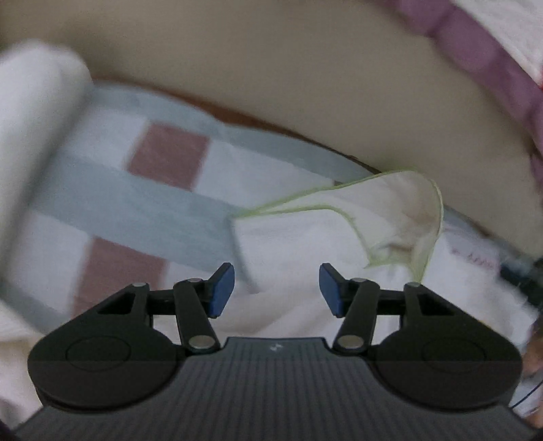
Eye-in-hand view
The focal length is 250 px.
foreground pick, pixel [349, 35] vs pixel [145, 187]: Pixel [349, 35].
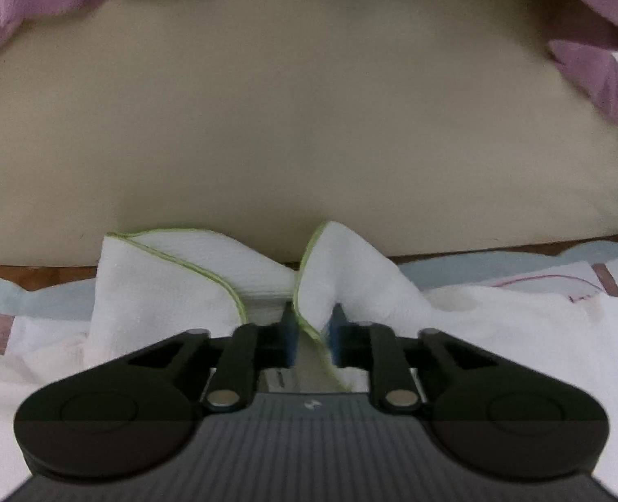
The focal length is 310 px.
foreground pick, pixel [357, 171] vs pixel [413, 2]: Pixel [413, 2].
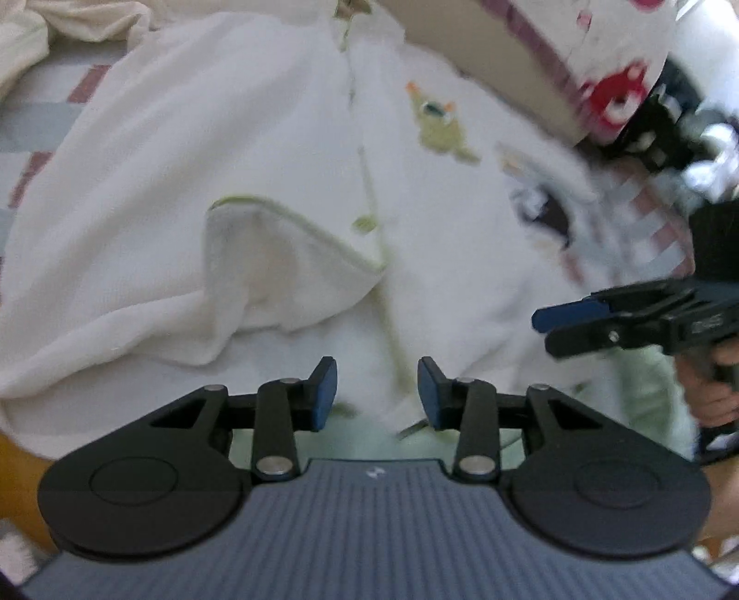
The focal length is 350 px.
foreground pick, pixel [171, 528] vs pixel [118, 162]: Pixel [171, 528].
